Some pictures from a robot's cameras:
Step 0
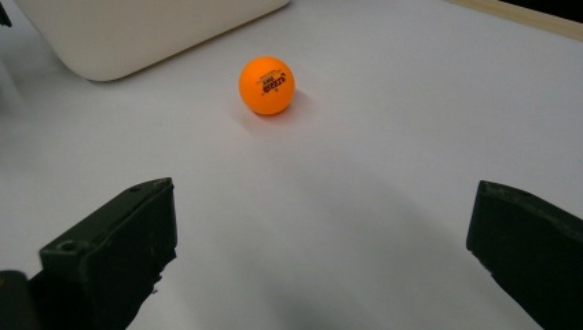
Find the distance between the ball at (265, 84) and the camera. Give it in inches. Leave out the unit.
7.7
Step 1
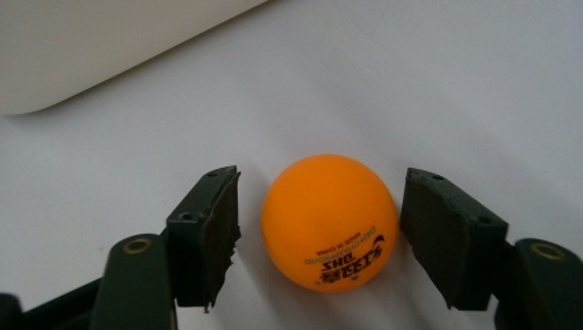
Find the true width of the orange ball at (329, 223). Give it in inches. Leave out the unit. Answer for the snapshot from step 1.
1.4
